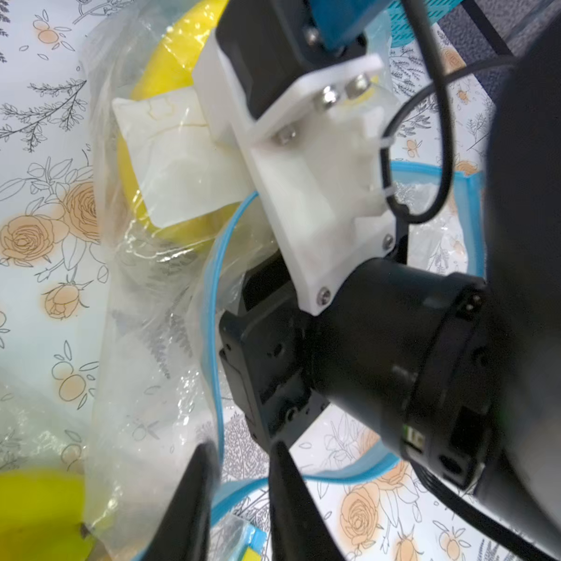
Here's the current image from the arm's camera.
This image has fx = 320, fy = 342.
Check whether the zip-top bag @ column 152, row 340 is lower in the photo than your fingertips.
no
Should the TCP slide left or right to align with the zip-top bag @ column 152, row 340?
left
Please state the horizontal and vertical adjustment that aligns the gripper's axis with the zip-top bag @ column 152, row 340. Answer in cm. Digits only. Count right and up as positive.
-4.9, -2.6
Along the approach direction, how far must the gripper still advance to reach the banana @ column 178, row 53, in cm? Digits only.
11.3
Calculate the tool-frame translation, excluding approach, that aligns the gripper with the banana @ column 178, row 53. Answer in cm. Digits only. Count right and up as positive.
-2.7, 10.9
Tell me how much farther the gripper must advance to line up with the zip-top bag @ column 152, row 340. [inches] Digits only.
3.4
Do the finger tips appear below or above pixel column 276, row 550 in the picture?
above
